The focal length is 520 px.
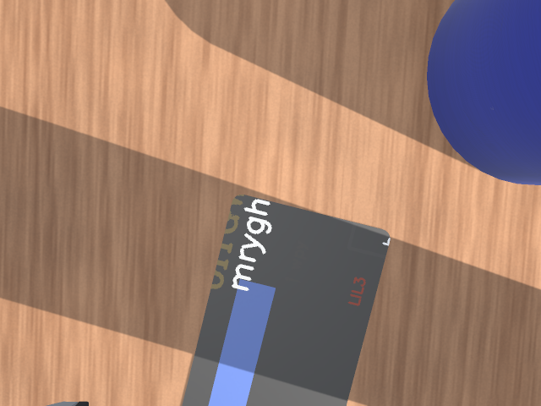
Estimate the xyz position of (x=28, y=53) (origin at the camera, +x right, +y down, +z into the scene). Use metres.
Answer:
(-0.078, -0.048, 0.170)

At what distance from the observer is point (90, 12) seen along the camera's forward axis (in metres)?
0.17

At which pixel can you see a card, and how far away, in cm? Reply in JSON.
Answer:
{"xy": [286, 308], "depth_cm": 17.4}

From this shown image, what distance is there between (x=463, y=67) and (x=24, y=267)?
149 mm

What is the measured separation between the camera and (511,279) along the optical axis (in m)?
0.17

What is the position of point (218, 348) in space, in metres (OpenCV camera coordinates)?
(-0.017, 0.049, 0.175)

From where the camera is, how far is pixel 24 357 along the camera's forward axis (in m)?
0.18

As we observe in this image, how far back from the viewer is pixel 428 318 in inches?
6.88

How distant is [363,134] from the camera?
6.73 inches

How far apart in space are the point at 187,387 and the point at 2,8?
138 mm

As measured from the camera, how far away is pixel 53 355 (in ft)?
0.58

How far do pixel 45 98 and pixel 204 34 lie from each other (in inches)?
2.20

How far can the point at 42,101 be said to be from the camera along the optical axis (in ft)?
0.56

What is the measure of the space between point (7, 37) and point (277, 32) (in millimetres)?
87

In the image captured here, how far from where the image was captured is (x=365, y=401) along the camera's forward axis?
0.18 m
